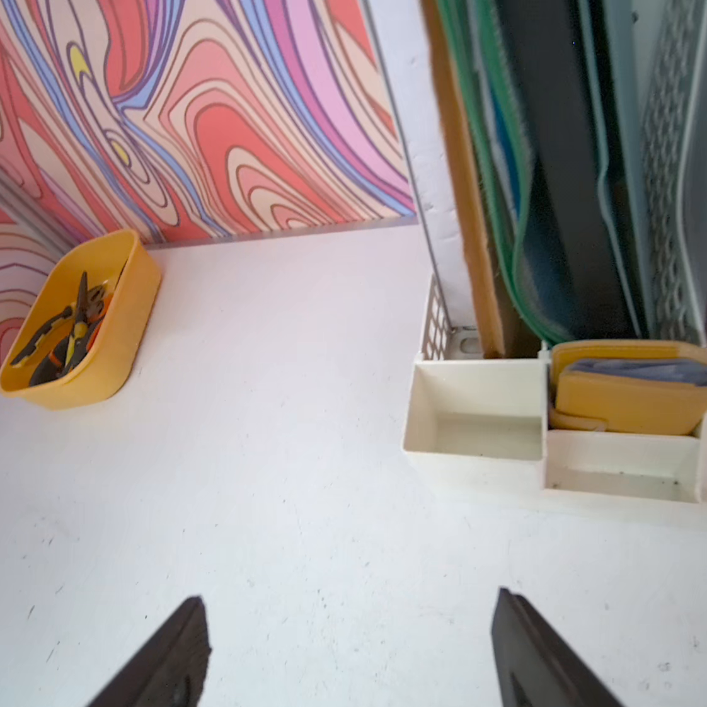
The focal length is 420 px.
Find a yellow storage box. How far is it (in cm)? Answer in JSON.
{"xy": [89, 382], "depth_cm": 50.4}
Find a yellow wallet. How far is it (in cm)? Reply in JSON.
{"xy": [598, 402], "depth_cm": 24.3}
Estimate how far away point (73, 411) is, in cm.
54.4
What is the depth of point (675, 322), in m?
0.247
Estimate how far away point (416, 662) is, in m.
0.286
